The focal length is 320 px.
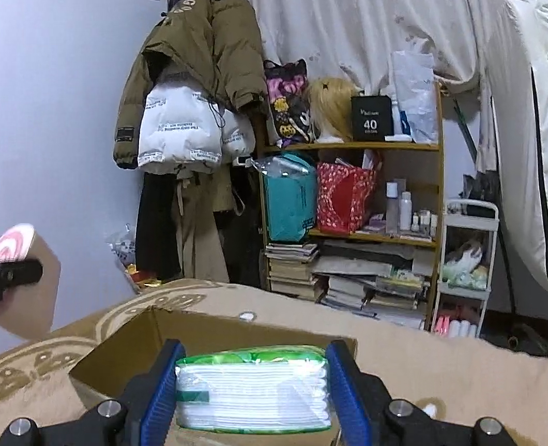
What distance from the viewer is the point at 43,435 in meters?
0.053

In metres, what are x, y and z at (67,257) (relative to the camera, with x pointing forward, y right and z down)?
(1.122, -0.854, 0.119)

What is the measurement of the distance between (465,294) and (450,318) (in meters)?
0.185

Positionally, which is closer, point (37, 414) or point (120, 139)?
point (37, 414)

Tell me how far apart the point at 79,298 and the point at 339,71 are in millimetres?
1459

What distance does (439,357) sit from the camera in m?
0.402

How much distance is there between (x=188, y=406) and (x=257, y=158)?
116.4 cm

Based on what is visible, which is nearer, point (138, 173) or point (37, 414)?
point (37, 414)

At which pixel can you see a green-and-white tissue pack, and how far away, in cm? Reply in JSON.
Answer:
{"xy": [252, 392], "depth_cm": 9.5}

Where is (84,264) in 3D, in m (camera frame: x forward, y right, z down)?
(1.185, -0.807, 0.158)

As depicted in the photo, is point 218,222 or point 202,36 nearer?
point 202,36

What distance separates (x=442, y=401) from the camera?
0.290 m

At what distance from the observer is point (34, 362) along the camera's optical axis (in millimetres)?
391

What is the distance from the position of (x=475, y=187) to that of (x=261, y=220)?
85.3 centimetres

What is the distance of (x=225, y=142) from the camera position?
109.9 centimetres

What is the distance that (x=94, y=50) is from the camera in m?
1.128

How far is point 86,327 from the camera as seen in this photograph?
0.524 m

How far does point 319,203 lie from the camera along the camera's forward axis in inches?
46.04
